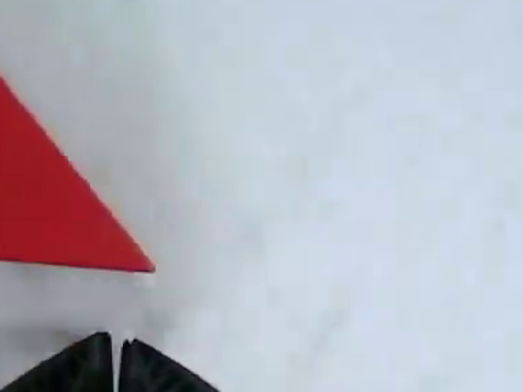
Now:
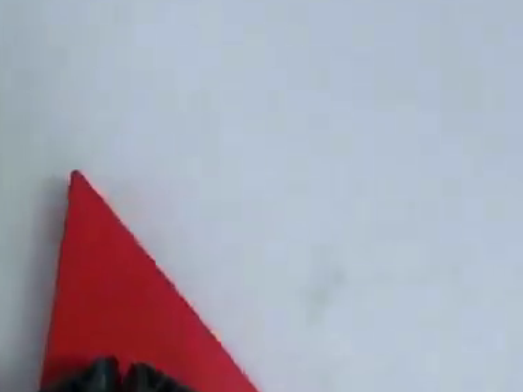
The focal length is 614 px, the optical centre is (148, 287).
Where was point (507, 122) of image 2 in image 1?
out of view
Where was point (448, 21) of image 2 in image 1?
out of view
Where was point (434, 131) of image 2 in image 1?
out of view
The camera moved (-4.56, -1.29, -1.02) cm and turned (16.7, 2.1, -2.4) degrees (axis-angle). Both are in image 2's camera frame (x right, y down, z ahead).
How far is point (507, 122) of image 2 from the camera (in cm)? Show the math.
Same point in image 1: out of view, so can't triangulate
Depth by eye ≈ 15.4 cm
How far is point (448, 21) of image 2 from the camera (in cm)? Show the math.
Same point in image 1: out of view, so can't triangulate
Depth by eye ≈ 15.6 cm
